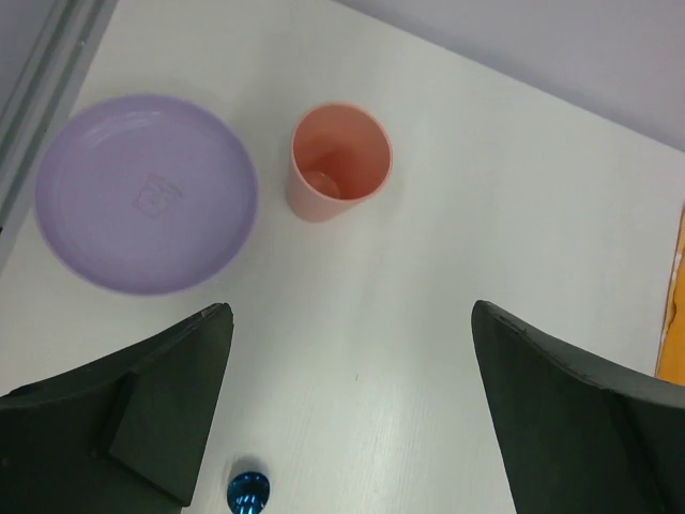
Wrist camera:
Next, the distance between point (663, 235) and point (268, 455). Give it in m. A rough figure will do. 0.60 m
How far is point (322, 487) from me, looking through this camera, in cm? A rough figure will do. 42 cm
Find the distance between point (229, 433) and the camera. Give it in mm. 404 mm
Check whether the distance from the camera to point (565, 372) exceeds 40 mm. yes
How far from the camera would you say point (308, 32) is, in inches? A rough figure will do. 20 in
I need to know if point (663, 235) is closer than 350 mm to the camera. no
